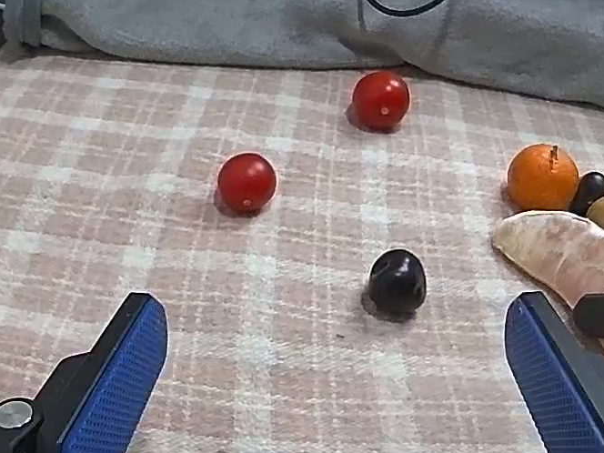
Suppose a straight sweep across the picture passes the pomelo segment near x=585, y=258 and then the dark plum near x=396, y=283. Does it end on the right or left side?
=> left
Seen by the camera, which item is not farther right, the pomelo segment near x=585, y=258 or the dark plum near x=396, y=283?
=> the dark plum
